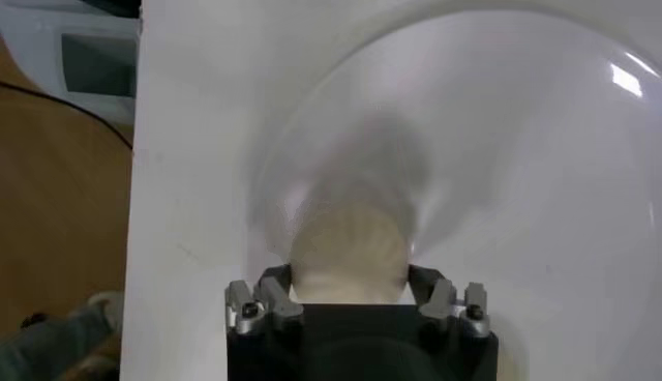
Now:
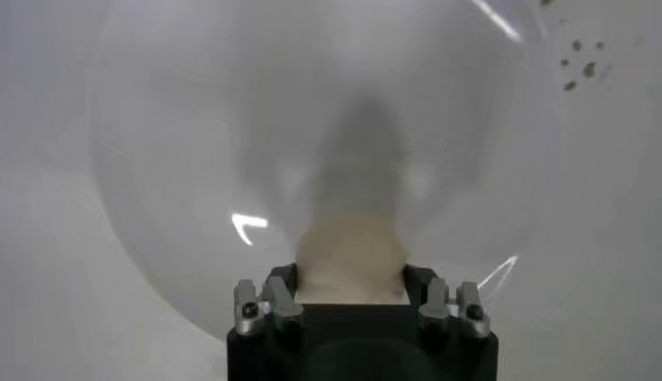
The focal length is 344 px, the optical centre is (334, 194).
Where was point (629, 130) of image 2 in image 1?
out of view
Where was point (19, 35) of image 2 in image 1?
[183, 137]
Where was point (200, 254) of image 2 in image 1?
hidden
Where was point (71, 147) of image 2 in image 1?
[215, 243]
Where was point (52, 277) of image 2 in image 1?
[181, 365]
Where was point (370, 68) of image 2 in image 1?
[519, 190]
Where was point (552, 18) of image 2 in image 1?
out of view
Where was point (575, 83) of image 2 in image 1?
out of view
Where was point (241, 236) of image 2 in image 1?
hidden
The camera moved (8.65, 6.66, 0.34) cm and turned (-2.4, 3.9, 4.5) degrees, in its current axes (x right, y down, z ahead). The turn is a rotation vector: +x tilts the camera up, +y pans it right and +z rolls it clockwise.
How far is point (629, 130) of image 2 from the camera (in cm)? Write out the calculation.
In image 1: out of view, so can't triangulate
Depth by eye ≈ 26.4 cm
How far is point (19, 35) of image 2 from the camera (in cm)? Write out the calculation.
In image 1: (183, 137)
Lens distortion: small
Without the rotation = (183, 137) rotated by (2.4, -3.9, -4.5) degrees = (148, 133)
Shift in x = 148 - 19 = 129 px
Pixels from centre = 148 - 334 = -186 px
Depth = (focal length * move right - pixels from centre * move ahead) / shift = (344 * 8.65 - (-186) * 0.34) / 129 = (2975.6 - (-63.24)) / 129 = 3038.84 / 129 = 23.6 cm
